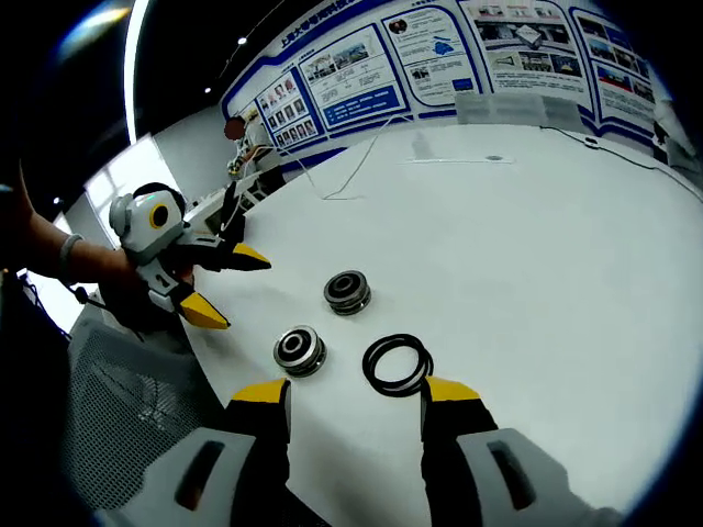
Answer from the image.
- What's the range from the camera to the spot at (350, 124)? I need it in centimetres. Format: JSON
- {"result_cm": 231.8}
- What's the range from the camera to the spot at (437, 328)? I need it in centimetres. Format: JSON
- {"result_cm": 16.6}
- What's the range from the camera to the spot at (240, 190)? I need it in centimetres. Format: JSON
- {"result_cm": 189.2}
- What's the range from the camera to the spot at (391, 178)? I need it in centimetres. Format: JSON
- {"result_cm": 46.3}
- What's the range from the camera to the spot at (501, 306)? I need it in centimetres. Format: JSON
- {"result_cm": 15.7}
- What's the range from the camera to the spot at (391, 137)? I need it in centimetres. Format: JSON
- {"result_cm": 90.9}
